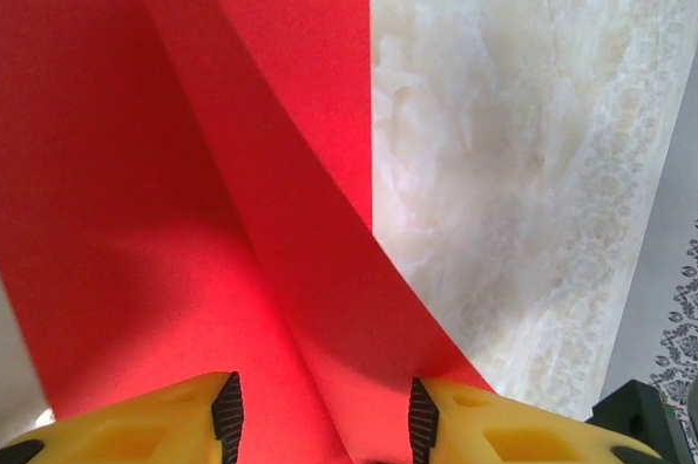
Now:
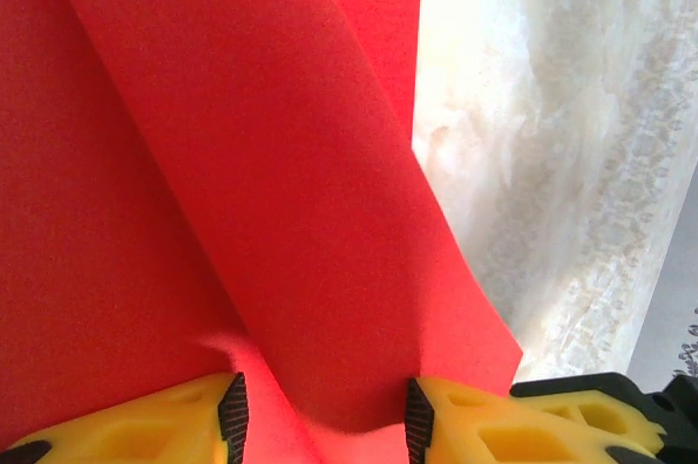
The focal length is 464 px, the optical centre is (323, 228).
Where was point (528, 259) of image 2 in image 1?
[494, 219]
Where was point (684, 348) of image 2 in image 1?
[665, 332]
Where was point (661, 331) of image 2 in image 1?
[643, 316]
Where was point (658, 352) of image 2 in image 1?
[642, 336]
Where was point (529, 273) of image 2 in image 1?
[497, 233]
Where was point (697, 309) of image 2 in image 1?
[676, 294]
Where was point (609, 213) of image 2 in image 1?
[575, 189]
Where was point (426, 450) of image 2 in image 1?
on the gripper
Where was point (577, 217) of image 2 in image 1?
[541, 187]
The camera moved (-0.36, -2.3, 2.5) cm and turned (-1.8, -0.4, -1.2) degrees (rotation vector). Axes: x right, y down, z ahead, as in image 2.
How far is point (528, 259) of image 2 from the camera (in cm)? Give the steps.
Same point in image 1: (494, 219)
Lens distortion: small
Corrected for the turn = (494, 219) rotated by (1.8, 0.4, 1.2) degrees = (498, 208)
Disparity in y = 208 - 259 = -51 px
Pixels from centre = 208 - 228 = -20 px
Depth = (focal length * move down - pixels from centre * move ahead) / disparity = (464 * (-2.3) - (-20) * 2.5) / (-51) = (-1067.2 - (-50)) / (-51) = -1017.2 / (-51) = 19.9 cm
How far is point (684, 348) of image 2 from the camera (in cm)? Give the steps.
Same point in image 1: (665, 332)
Lens distortion: small
Corrected for the turn = (665, 332) rotated by (1.8, 0.4, 1.2) degrees = (666, 324)
Disparity in y = 324 - 348 = -24 px
Pixels from centre = 324 - 228 = 96 px
Depth = (focal length * move down - pixels from centre * move ahead) / disparity = (464 * (-2.3) - 96 * 2.5) / (-24) = (-1067.2 - 240) / (-24) = -1307.2 / (-24) = 54.5 cm
